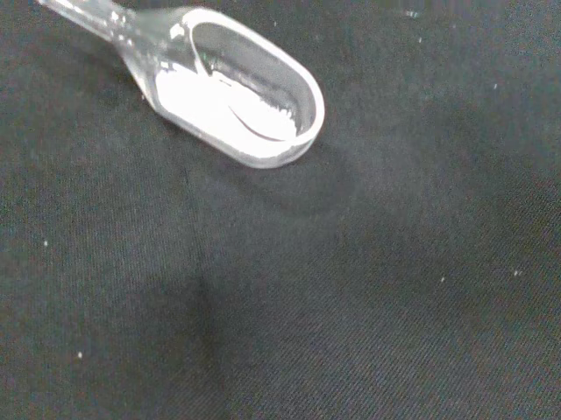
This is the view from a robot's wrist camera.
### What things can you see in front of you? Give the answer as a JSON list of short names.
["clear scoop-shaped vessel", "white powder", "dark fabric", "small white specks"]

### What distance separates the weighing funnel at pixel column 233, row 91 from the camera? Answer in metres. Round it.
0.17

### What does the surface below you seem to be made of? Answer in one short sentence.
It seems to be made of woven fabric.

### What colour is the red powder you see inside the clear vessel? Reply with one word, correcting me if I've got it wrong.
White

